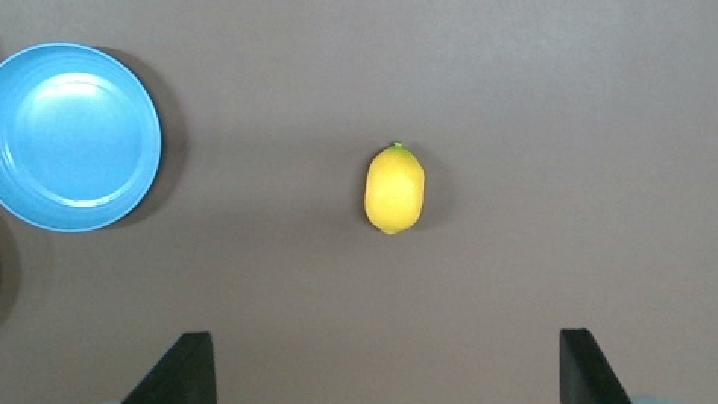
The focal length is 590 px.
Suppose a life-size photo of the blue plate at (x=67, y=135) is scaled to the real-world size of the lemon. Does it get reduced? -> yes
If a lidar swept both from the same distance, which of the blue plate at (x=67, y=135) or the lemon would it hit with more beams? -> the blue plate
